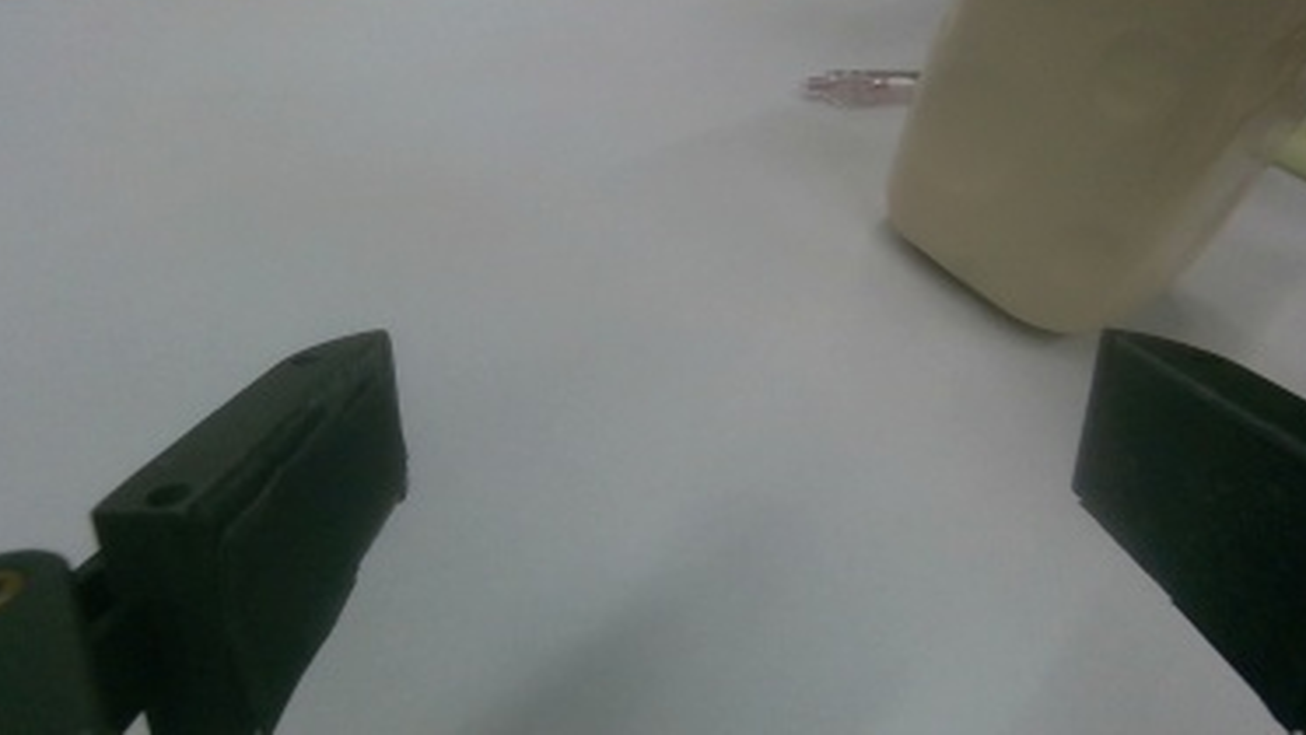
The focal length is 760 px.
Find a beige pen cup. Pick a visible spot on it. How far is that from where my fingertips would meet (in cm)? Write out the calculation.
Where the fingertips would meet: at (730, 366), depth ≈ 11.4 cm
Beige pen cup: at (1157, 19), depth ≈ 16.3 cm
Forward = object depth - fingertip depth = 16.3 - 11.4 = 4.9 cm
Right of the fingertips ≈ 9.7 cm
Down from the fingertips ≈ -7.2 cm
Distance = √(forward² + right² + down²) = √(4.9² + 9.7² + (-7.2)²) = 13.0 cm
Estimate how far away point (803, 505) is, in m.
0.17
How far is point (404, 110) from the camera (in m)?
0.28
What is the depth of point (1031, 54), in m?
0.19
